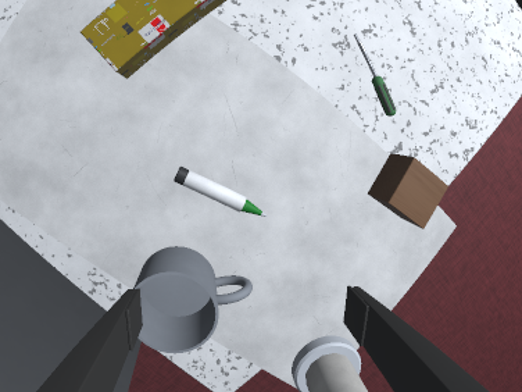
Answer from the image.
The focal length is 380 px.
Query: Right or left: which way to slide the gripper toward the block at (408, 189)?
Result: right
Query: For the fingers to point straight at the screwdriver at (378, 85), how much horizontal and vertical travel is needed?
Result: right by 163 millimetres, up by 131 millimetres
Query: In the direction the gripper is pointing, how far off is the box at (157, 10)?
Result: 216 millimetres
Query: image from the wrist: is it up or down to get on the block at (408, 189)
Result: up
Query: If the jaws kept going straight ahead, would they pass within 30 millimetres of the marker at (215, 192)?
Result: yep
